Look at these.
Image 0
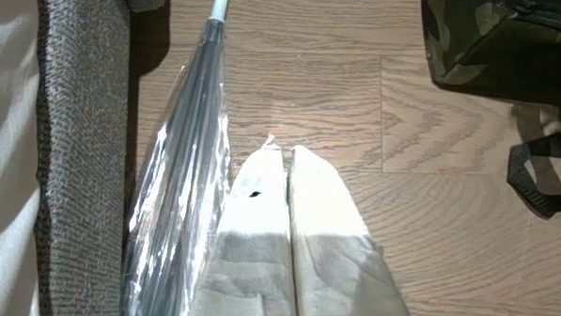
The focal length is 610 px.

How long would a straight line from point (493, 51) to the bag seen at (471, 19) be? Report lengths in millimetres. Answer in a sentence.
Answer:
It's about 40 mm.
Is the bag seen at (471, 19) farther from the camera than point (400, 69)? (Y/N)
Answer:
N.
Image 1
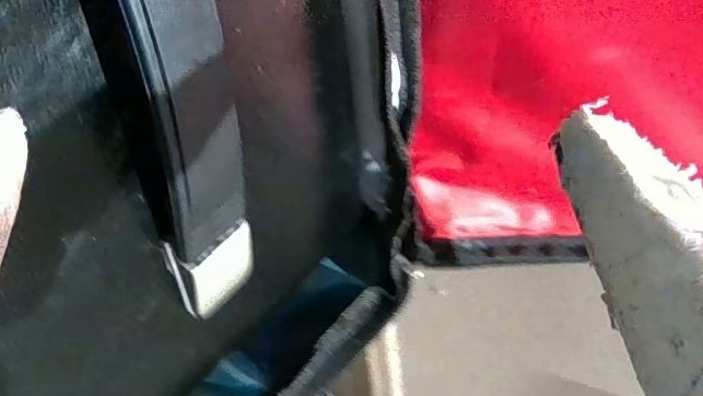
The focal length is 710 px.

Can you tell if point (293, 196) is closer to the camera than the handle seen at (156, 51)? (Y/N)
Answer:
N.
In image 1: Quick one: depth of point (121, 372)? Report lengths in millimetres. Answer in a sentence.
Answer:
It's roughly 226 mm from the lens.
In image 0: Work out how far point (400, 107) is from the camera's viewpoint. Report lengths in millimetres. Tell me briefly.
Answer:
Depth: 707 mm.
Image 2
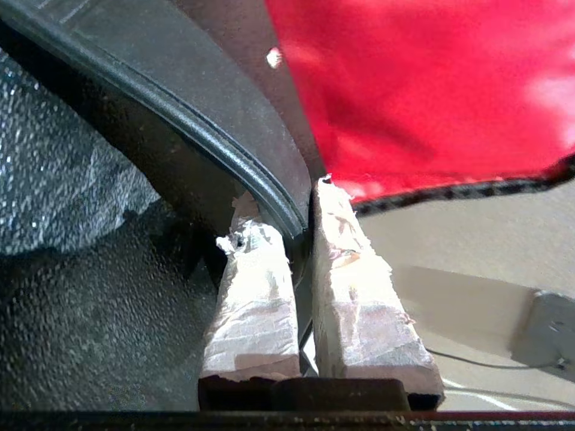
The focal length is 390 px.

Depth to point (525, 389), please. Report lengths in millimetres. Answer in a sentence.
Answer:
I'd say 580 mm.
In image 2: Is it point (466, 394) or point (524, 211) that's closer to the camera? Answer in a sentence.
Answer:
Point (524, 211) sits closer.
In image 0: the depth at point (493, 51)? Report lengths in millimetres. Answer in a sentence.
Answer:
It's roughly 626 mm from the lens.
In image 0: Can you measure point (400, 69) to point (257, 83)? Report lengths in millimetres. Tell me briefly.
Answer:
Somewhere around 163 mm.
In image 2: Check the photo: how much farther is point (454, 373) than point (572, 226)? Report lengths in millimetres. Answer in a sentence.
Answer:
I'd say 319 mm.
